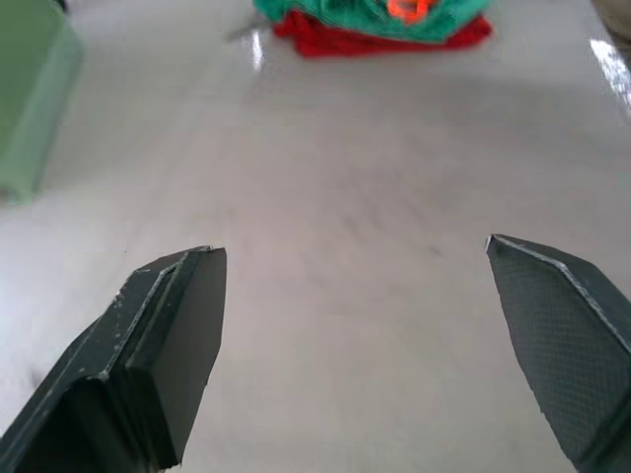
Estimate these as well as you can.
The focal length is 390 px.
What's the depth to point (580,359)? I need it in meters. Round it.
0.07 m

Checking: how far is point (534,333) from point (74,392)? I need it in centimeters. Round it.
8 cm

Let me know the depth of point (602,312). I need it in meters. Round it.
0.06 m

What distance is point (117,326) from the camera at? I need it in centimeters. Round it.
6 cm

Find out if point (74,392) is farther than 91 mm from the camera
no

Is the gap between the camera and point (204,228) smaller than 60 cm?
yes

